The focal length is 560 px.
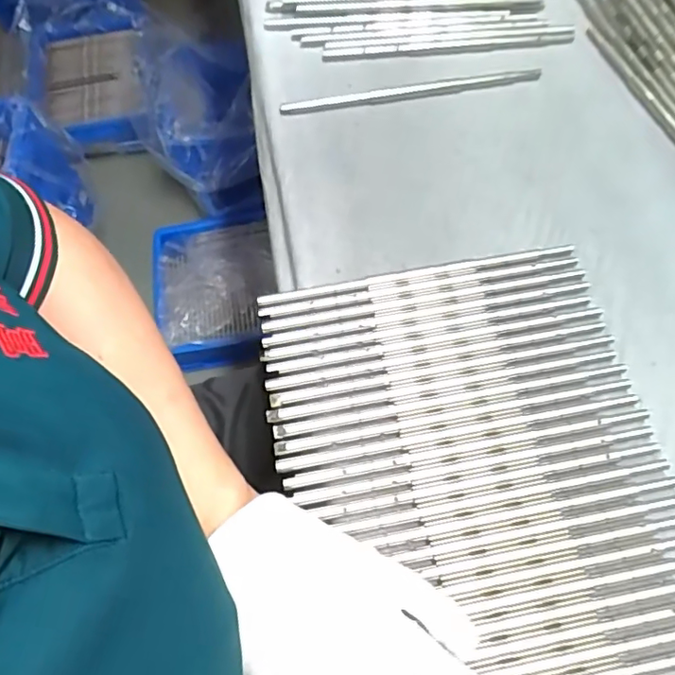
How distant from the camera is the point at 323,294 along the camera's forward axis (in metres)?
0.372

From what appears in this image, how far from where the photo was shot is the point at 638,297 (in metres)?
0.367

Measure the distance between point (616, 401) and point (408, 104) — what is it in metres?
0.275

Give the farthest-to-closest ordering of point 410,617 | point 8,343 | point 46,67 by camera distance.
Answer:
point 46,67, point 410,617, point 8,343

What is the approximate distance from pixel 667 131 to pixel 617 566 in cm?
32.1

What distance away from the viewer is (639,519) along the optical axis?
302 mm

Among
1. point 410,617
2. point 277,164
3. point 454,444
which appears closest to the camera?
point 410,617

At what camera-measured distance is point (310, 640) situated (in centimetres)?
25.5

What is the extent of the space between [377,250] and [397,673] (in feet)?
0.816

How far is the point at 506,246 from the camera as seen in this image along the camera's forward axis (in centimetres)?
38.1

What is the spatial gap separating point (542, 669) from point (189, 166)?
3.574 feet

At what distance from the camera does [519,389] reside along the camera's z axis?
337 millimetres

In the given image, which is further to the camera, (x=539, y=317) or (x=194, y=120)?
(x=194, y=120)

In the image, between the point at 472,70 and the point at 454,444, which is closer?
the point at 454,444

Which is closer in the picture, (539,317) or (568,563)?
(568,563)

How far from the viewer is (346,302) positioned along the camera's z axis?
368 mm

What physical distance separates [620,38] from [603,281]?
232 mm

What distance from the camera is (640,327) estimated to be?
0.356 metres

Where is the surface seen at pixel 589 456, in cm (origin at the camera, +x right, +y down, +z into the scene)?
(14.3, 6.7, 31.8)

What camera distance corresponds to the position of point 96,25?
1.401 metres

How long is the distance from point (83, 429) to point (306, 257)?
0.212 m

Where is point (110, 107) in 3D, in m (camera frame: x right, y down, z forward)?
(-0.539, -0.546, 1.331)

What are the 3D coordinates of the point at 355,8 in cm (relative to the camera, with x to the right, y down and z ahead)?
(1.6, -28.5, 48.6)
